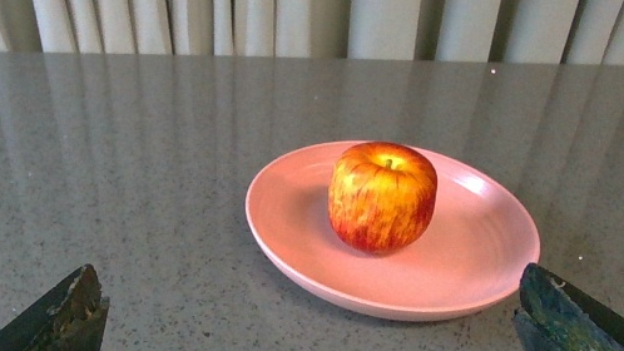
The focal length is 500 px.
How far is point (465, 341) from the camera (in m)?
0.276
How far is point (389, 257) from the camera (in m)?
0.335
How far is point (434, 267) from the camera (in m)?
0.325
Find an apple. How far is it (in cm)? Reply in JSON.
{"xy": [381, 196], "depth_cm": 29.9}
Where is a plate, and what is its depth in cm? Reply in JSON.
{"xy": [475, 267], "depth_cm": 32.4}
